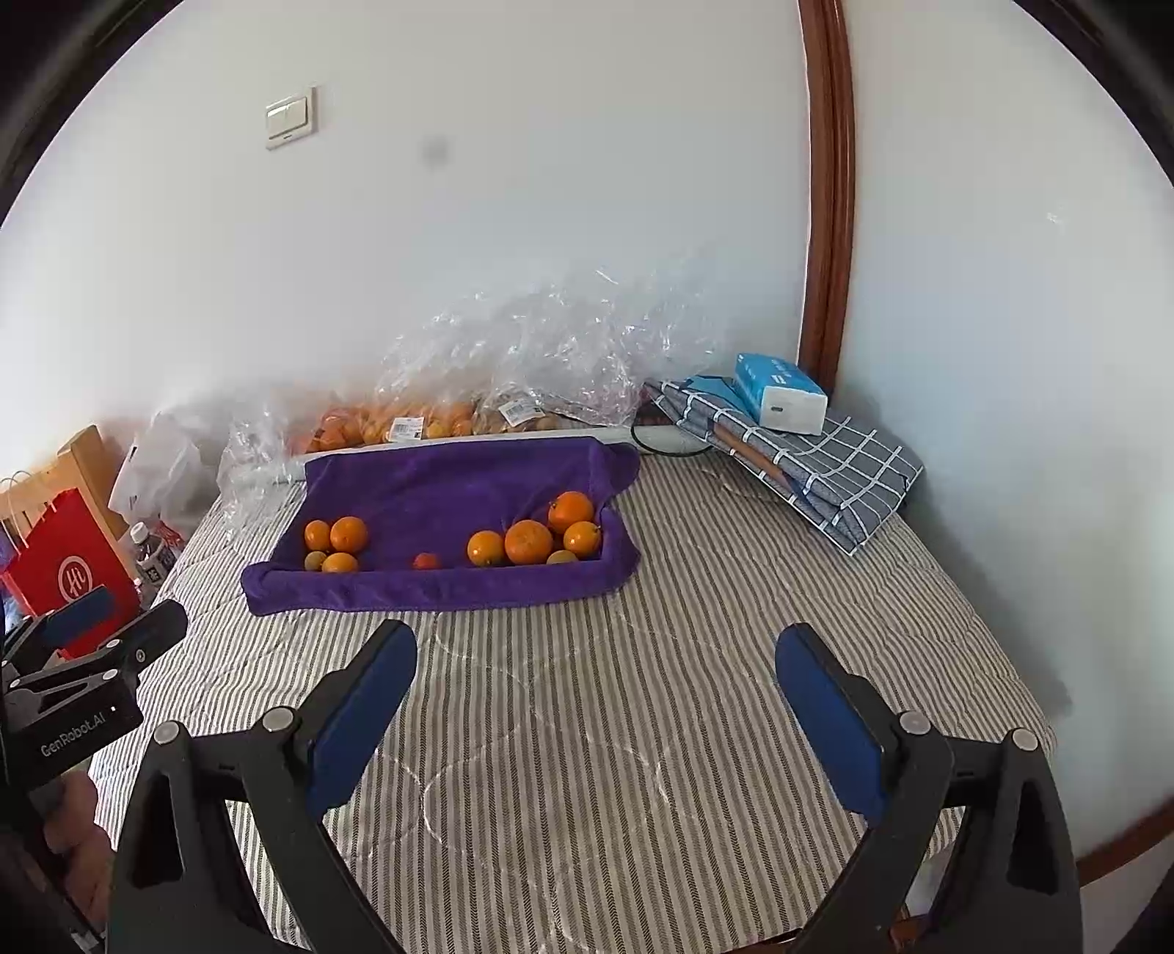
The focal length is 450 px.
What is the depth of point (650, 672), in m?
0.312
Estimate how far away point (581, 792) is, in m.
0.239
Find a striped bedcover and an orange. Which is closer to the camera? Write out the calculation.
Striped bedcover: pixel (601, 773), depth ≈ 25.0 cm
Orange: pixel (527, 541), depth ≈ 37.6 cm
Comparison: 25.0 < 37.6
Closer: striped bedcover
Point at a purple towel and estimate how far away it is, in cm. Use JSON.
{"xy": [425, 498], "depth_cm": 47.6}
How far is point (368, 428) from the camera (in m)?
0.582
